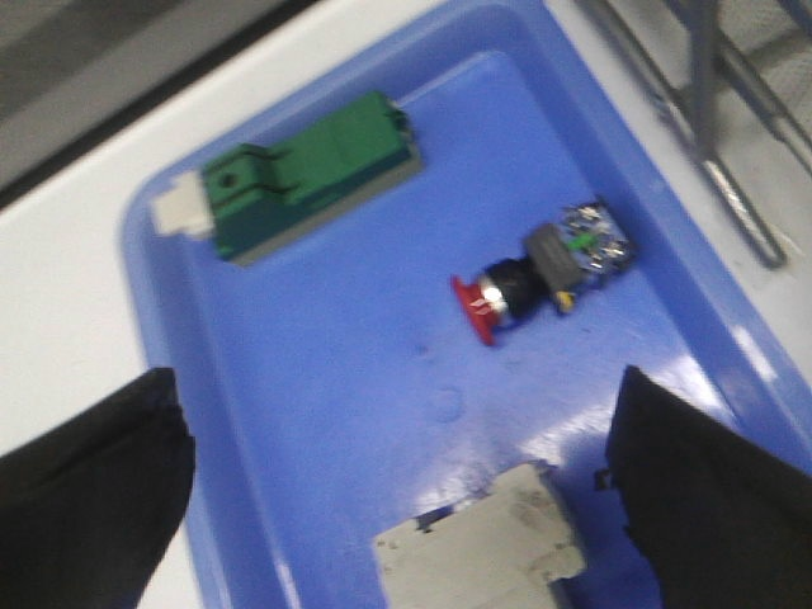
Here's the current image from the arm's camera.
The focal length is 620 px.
Q1. Please say whether the green block @ 272,193 is narrow enough for gripper fingers that open to 1.1 inches.
A1. No

Q2. Relative to the blue tray @ 350,409, where is the green block @ 272,193 along the camera's left/right, up/down and forward/back axes? A rough figure will do.
A2. 2 inches to the left / 4 inches up / 0 inches forward

